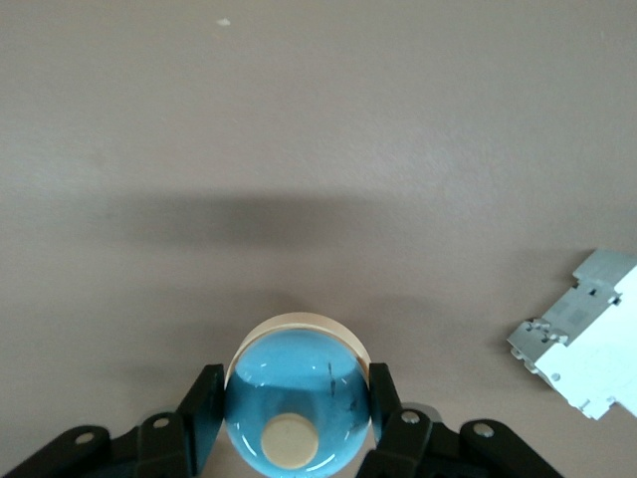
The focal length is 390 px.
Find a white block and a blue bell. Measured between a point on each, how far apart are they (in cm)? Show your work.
White block: at (586, 344), depth ≈ 18.5 cm
Blue bell: at (296, 409), depth ≈ 13.1 cm
Offset across the image ≈ 13.7 cm
Depth offset = 18.5 − 13.1 = 5.4 cm
Total distance = √(offset across the image² + depth offset²) = √(13.7² + 5.4²) = 14.7 cm
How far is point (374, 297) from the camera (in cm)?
22.3
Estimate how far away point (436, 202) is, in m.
0.214
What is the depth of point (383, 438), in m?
0.104
